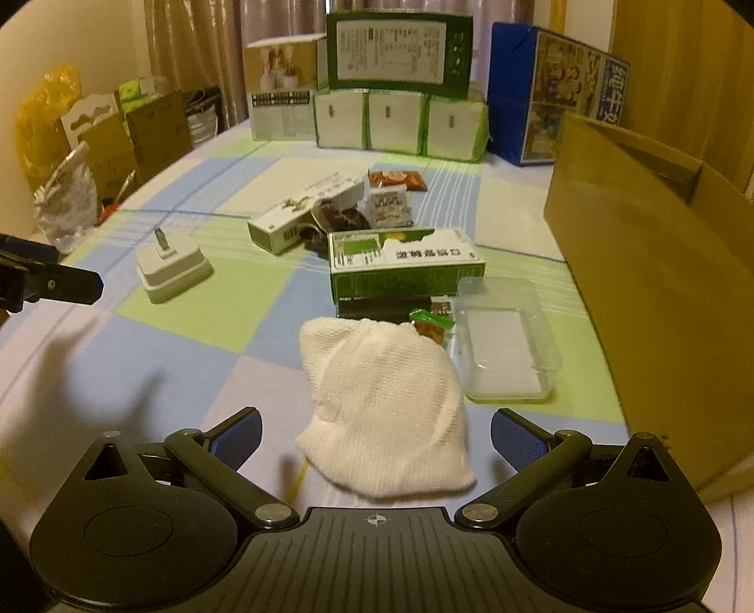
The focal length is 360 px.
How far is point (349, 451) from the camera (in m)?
0.156
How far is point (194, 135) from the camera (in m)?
1.209
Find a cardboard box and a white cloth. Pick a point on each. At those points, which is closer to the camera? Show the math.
Cardboard box: pixel (545, 75), depth ≈ 36.3 cm
White cloth: pixel (386, 433), depth ≈ 15.5 cm
Depths: 15.5 < 36.3
Closer to the camera: white cloth
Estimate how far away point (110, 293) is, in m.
0.273
